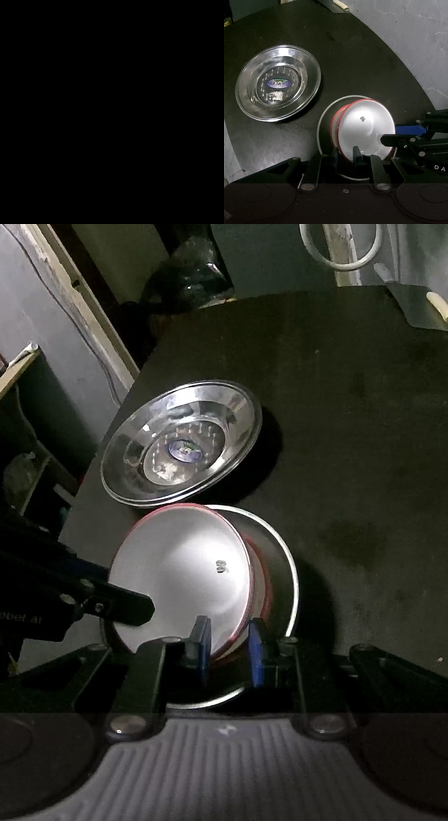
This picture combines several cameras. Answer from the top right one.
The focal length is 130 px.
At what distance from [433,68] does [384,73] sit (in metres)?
0.148

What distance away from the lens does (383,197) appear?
4.7 cm

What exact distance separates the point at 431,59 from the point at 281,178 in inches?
15.41

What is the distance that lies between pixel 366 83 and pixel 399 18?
23.9cm

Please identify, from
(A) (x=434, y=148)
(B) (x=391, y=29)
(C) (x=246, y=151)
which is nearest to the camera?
(A) (x=434, y=148)

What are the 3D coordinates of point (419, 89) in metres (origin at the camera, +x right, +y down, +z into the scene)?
(0.245, -0.071, 0.319)

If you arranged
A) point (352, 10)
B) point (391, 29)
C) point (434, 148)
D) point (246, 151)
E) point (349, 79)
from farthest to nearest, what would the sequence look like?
point (352, 10) → point (391, 29) → point (349, 79) → point (246, 151) → point (434, 148)

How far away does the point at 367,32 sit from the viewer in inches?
14.16

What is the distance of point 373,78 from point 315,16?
29.3 centimetres

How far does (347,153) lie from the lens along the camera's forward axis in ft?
0.502

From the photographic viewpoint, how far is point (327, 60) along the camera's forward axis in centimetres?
27.9

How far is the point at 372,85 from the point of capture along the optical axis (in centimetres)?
27.9

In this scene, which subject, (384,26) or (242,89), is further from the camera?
(384,26)

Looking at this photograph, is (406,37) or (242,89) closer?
(242,89)

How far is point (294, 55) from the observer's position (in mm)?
239

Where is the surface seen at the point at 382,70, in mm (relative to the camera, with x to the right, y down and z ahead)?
(117, -107, 304)

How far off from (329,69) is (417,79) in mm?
267

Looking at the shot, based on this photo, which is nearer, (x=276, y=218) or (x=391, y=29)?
(x=276, y=218)

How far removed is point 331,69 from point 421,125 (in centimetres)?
20.9

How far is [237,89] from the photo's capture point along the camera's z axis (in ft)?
0.596

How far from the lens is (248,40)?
0.854 ft

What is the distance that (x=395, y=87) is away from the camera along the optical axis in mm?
294

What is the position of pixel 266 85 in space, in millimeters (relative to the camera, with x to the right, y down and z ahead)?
(-136, -52, 221)
